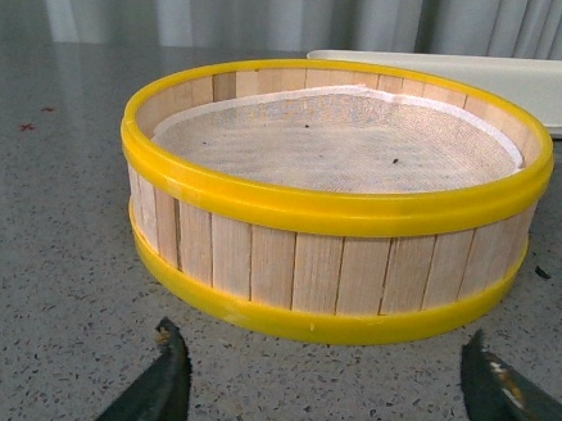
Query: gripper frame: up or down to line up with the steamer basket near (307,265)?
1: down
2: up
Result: 1
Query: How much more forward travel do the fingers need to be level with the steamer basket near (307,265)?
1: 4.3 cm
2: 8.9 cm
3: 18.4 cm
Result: 2
